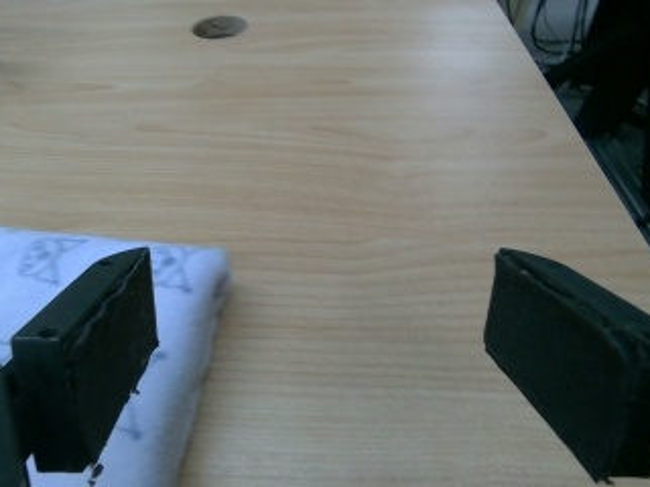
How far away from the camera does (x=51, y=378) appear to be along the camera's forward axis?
2.34 inches

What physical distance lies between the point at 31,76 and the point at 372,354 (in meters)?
0.340

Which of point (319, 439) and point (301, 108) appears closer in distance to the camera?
point (319, 439)

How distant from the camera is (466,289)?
19.8cm

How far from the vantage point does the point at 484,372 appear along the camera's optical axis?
0.567 ft

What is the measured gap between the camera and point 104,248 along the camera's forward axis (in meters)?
0.179

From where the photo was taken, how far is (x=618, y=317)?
7.1 centimetres

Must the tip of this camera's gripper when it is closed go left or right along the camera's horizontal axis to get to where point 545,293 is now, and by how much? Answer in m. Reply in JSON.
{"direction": "right", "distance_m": 0.041}

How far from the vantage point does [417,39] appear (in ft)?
1.182

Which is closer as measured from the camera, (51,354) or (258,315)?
(51,354)

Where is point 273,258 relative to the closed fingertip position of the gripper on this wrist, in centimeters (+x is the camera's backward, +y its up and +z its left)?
(-9.5, -0.1, 2.2)

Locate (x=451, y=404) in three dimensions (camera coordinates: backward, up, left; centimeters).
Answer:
(-16.4, -5.8, -4.5)

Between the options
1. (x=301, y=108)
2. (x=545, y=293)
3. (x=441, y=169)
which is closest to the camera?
(x=545, y=293)

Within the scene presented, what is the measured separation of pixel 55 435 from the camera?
0.202 feet

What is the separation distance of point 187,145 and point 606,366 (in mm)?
248

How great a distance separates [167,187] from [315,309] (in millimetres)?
115

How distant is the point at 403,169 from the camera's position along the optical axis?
0.828 ft

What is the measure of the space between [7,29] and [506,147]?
44.5cm

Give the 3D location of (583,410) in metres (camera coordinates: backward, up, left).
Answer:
(-0.074, -0.027, -0.041)

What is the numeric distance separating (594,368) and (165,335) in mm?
123

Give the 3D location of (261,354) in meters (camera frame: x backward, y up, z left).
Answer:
(-0.176, -0.044, 0.026)

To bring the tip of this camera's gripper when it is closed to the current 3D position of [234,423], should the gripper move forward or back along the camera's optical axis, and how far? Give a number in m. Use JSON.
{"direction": "forward", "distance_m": 0.044}

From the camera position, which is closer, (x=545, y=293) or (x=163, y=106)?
(x=545, y=293)

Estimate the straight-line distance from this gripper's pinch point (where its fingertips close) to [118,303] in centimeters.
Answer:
5.1

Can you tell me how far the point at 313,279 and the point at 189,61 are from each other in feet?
0.768

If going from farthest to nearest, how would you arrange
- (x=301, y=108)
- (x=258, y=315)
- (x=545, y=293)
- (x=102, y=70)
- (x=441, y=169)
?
(x=102, y=70) → (x=301, y=108) → (x=441, y=169) → (x=258, y=315) → (x=545, y=293)

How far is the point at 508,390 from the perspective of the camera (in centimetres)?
16.8
